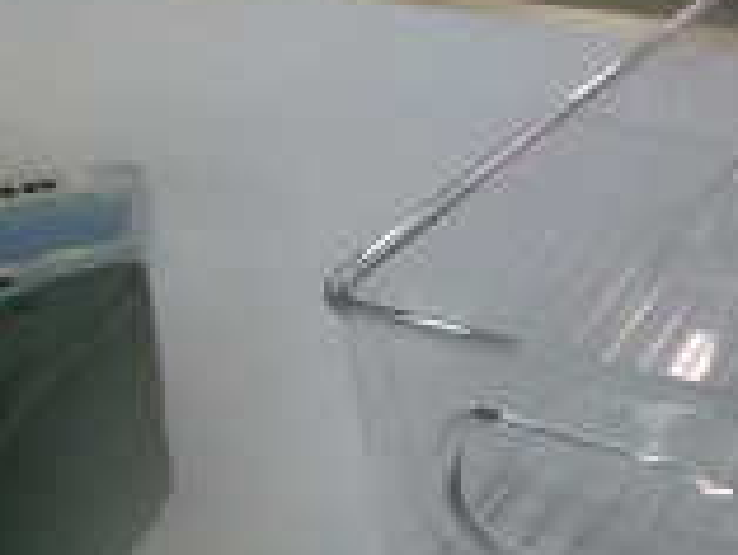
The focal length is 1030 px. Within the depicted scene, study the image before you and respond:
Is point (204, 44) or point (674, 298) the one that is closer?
point (674, 298)

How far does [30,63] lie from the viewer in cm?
53.7

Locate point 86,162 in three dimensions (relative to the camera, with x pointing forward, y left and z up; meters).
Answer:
(0.420, 0.106, 0.045)

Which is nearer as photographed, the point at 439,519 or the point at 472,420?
the point at 472,420

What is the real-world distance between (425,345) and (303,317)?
14.8 cm

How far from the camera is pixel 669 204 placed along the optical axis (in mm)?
294

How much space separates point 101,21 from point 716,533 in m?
0.51

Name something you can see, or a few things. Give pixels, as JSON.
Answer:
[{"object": "clear bin", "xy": [721, 345]}]

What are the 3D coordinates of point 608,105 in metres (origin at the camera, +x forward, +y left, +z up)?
(0.239, -0.058, 0.041)

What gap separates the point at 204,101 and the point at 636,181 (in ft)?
0.82

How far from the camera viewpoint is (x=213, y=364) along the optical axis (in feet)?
0.94

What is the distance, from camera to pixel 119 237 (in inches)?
13.82

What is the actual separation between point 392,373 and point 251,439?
0.10 metres

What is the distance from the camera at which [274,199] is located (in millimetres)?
371

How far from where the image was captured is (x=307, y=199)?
368 millimetres

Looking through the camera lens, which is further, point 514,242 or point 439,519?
point 514,242

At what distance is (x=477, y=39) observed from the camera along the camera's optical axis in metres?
0.50

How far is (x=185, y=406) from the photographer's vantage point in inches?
10.72
